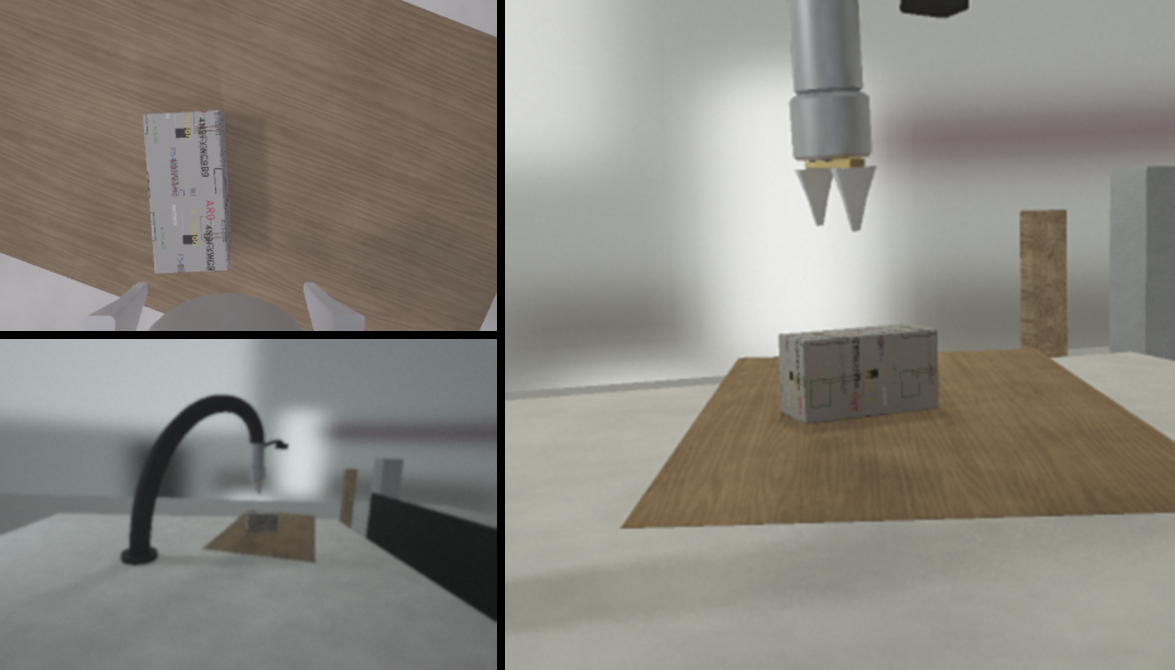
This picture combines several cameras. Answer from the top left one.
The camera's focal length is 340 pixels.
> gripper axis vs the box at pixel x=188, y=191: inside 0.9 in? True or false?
False
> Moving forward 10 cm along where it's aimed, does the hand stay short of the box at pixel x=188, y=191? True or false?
False
